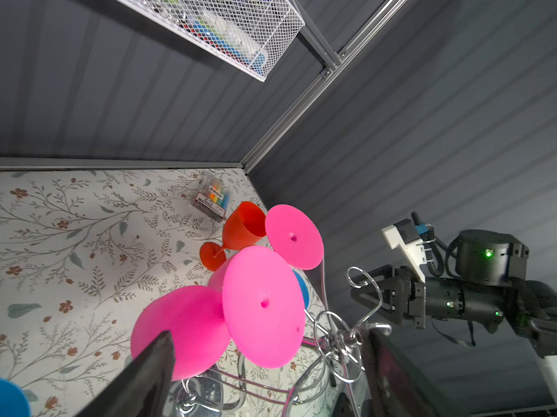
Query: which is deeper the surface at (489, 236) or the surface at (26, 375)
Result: The surface at (489, 236)
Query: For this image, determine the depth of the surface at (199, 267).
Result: About 0.534 metres
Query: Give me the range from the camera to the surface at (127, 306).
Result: About 0.391 metres
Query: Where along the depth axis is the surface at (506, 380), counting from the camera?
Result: About 0.639 metres
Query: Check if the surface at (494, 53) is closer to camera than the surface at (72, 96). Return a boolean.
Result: False
